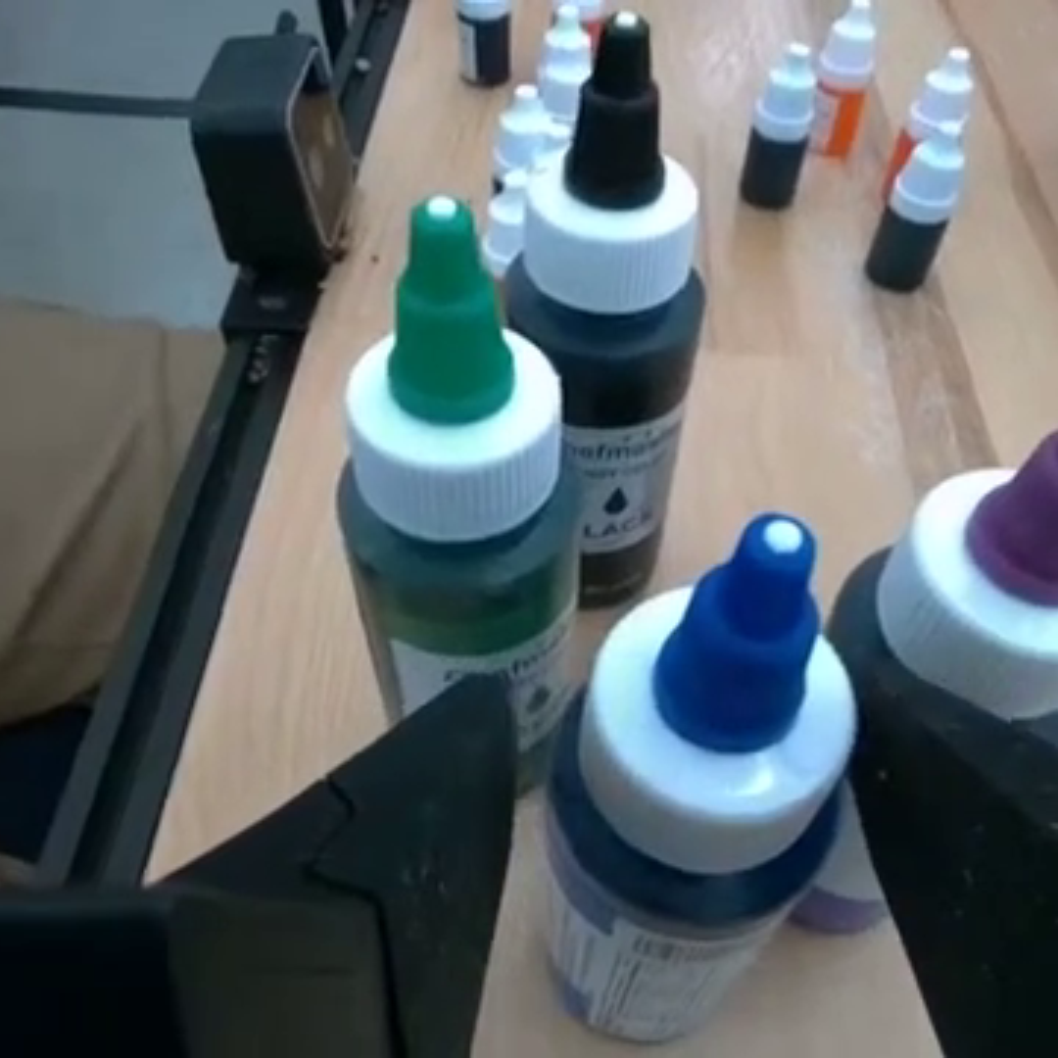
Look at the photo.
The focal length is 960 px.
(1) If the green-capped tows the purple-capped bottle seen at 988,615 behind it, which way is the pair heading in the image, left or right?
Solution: Left.
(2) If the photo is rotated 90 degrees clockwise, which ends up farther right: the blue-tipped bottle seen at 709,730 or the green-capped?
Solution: The green-capped.
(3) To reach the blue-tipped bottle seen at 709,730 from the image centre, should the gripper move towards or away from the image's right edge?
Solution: Towards.
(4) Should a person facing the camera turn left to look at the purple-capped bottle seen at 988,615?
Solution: Yes.
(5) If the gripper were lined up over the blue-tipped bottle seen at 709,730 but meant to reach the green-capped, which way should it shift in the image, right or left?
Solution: Left.
